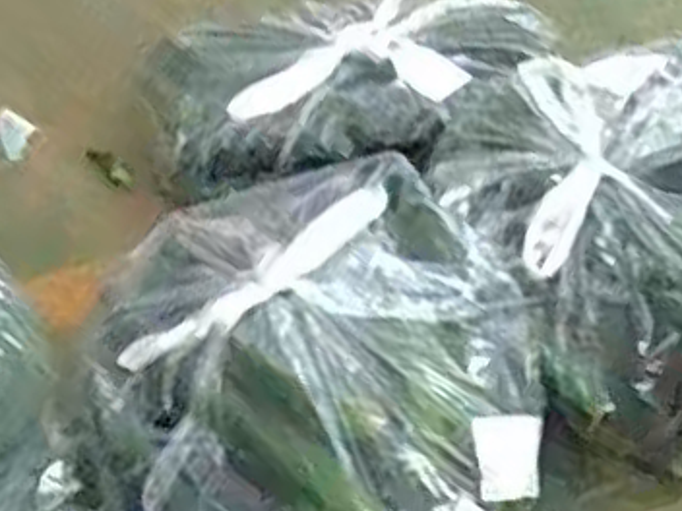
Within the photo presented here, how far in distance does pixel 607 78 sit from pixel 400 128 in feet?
0.620

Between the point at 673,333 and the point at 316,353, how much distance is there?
0.238 metres

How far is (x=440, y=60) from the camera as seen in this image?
42.40 inches

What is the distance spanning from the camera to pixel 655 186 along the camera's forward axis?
2.731ft

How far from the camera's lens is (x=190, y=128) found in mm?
1048

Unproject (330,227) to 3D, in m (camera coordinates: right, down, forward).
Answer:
(-0.007, -0.020, 0.846)

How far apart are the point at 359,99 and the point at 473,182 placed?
0.652 feet

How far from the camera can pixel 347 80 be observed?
1055 mm

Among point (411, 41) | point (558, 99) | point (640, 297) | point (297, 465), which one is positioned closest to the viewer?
point (297, 465)

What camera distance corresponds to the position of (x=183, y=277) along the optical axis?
86.3 centimetres

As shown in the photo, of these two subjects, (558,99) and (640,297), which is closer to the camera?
(640,297)

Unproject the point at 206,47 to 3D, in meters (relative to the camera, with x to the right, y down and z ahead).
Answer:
(-0.120, -0.185, 1.077)

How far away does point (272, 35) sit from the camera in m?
1.088

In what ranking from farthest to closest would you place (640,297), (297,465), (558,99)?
(558,99) → (640,297) → (297,465)

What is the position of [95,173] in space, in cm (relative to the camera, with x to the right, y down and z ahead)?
(-23.7, -8.0, 118.2)

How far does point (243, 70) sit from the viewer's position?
1.063 metres

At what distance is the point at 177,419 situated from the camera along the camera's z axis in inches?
30.82

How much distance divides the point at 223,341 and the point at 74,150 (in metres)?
0.473

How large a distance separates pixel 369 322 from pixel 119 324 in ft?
0.593

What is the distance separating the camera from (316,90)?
105.3 centimetres

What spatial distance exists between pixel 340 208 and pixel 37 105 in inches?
18.46

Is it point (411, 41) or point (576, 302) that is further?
point (411, 41)

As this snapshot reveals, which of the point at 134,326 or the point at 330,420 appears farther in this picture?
the point at 134,326
